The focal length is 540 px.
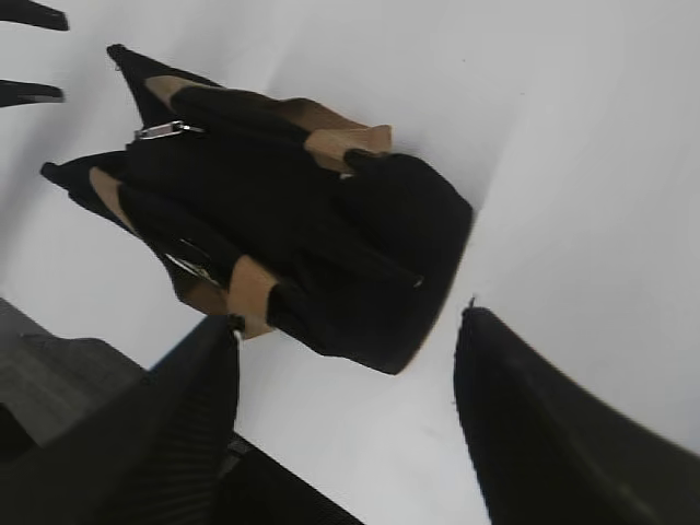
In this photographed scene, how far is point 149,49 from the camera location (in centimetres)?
60.1

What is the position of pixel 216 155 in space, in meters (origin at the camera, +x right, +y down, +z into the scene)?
(-0.094, -0.060, 0.369)

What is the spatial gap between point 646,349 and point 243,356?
0.331 metres

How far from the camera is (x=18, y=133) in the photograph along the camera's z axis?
63.7cm

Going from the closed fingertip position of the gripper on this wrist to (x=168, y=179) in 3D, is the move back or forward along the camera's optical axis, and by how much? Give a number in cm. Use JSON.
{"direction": "forward", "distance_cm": 24.6}

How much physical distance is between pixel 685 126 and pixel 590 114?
69 mm

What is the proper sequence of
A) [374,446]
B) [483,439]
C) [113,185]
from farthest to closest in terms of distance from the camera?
[374,446] > [113,185] > [483,439]

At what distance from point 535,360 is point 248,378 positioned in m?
0.424

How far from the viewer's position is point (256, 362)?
1.599 feet

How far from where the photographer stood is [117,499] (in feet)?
0.201

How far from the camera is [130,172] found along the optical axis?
1.211ft

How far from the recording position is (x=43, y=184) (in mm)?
607

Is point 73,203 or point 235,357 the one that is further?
point 73,203

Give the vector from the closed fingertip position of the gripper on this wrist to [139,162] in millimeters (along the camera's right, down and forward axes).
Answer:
(-145, -81, 250)

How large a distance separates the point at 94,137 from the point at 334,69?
0.283 metres

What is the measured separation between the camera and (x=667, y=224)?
40.9 centimetres

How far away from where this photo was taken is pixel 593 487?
6.0 cm

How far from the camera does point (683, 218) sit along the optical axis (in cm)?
40.7

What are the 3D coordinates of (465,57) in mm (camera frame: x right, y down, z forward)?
(102, -167, 486)

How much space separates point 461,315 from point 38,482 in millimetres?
397

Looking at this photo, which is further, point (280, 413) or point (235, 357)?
point (280, 413)

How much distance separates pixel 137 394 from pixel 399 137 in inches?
16.89

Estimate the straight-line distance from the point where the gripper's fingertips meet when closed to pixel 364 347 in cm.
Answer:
28.0

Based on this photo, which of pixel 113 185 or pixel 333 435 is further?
pixel 333 435

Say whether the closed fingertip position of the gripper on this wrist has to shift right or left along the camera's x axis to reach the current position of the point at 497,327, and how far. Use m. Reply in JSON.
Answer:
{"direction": "right", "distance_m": 0.030}

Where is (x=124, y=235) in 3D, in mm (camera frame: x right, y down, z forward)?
(-236, -7, 557)

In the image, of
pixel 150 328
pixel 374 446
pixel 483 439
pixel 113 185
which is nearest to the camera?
pixel 483 439
